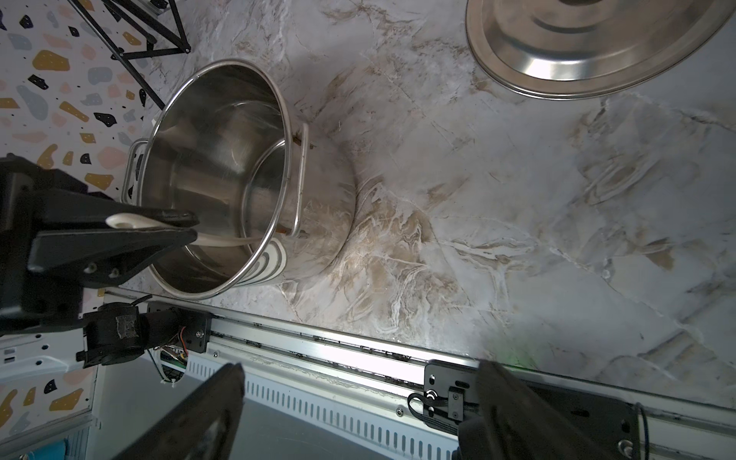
How far do I need to slide sideways to line up with the cream spoon @ (124, 222)?
Options: 0.159 m to the left | 0.159 m to the right
0.159 m to the left

Does the TCP fall short of the cream spoon @ (124, 222) after 0.17 m along its heading?
Options: Yes | No
No

